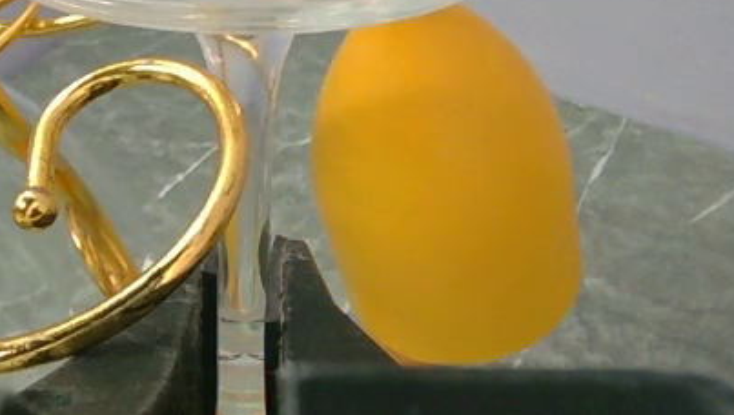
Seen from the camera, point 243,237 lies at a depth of 12.0 cm.
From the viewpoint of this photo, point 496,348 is 24.8 cm away.
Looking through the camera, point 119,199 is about 60.0 cm away.
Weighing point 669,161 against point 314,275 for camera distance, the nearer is point 314,275.
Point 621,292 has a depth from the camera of 45.9 cm.
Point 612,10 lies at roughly 49.8 cm from the camera.
